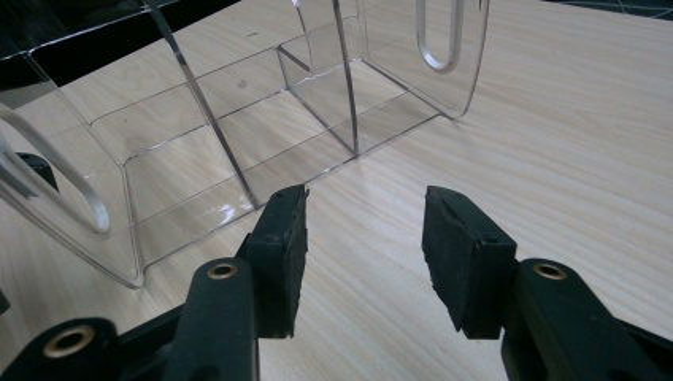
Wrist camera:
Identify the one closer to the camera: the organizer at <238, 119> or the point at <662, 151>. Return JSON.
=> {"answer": "point at <662, 151>"}
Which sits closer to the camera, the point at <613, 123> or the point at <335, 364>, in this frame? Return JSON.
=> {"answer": "point at <335, 364>"}
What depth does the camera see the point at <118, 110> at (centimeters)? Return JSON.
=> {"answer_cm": 34}
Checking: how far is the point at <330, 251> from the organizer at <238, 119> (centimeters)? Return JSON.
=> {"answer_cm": 16}
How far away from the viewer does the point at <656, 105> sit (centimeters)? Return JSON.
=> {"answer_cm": 24}
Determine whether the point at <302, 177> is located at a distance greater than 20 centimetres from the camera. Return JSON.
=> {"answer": true}
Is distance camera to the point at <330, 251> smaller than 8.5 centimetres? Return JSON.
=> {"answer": false}
